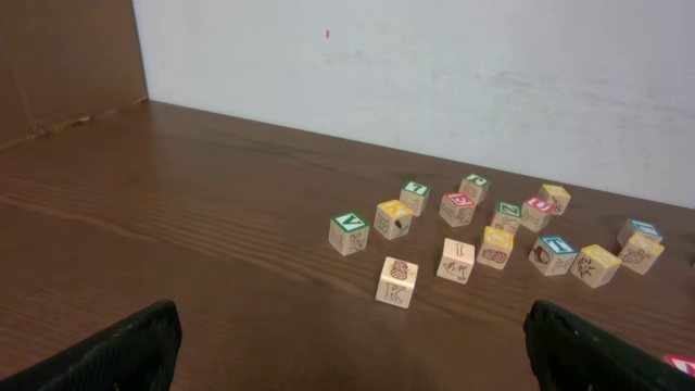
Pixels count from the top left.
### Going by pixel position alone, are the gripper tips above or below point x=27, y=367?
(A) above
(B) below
(A)

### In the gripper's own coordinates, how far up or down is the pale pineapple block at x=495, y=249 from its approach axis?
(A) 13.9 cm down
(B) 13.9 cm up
(A)

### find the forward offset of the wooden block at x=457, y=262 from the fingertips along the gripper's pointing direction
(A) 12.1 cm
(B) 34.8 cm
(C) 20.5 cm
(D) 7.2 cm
(C)

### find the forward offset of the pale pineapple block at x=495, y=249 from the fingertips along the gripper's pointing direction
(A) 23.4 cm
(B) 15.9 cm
(A)

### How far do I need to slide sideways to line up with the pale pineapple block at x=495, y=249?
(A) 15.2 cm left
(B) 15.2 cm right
(B)

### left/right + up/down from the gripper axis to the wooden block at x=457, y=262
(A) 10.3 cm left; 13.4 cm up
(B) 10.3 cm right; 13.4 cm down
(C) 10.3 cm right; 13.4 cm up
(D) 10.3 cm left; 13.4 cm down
(B)

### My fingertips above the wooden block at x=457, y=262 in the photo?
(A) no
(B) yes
(A)

